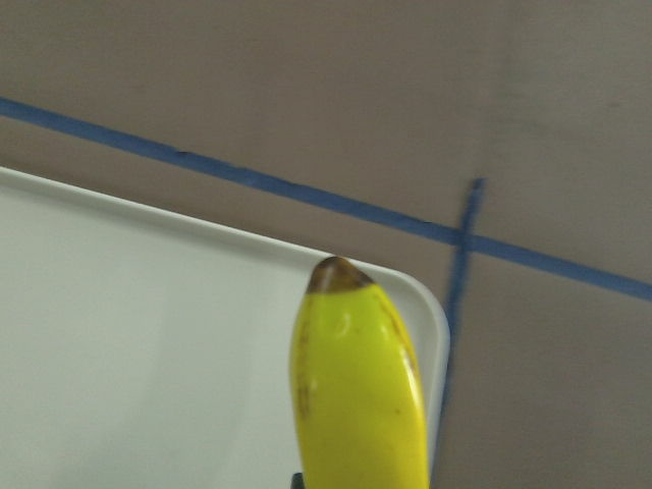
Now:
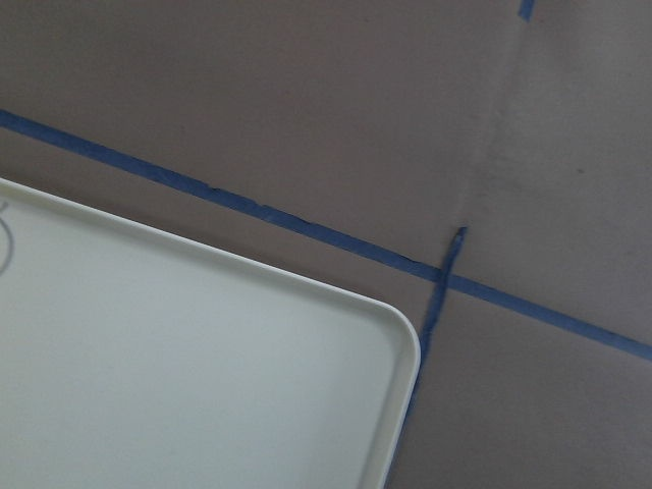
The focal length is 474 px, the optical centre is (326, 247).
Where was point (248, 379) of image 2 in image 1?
[142, 351]
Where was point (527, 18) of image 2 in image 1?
out of view
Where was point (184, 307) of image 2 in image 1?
[69, 273]
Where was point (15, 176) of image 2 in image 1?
out of view
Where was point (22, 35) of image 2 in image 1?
out of view
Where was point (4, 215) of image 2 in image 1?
out of view
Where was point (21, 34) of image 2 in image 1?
out of view
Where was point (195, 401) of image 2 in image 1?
[82, 377]
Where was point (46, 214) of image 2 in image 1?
out of view
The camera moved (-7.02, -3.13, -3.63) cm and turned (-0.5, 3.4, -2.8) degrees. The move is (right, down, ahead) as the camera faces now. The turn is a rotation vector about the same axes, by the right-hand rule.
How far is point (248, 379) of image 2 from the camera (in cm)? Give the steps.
Match in image 1: (142, 351)
Lens distortion: small
With the camera's turn undone = (142, 351) rotated by (0.5, -3.4, 2.8) degrees = (104, 339)
Parallax in x = 104 − 248 = -144 px
Pixels from centre = 104 − 326 = -222 px
Depth = (focal length × move right − pixels from centre × move ahead) / parallax = (474 × (-7.02) − (-222) × (-3.63)) / (-144) = (-3327.48 − 805.86) / (-144) = -4133.34 / (-144) = 28.7 cm
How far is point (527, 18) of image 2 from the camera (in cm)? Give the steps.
Match in image 1: out of view, so can't triangulate
Depth by eye ≈ 35.6 cm
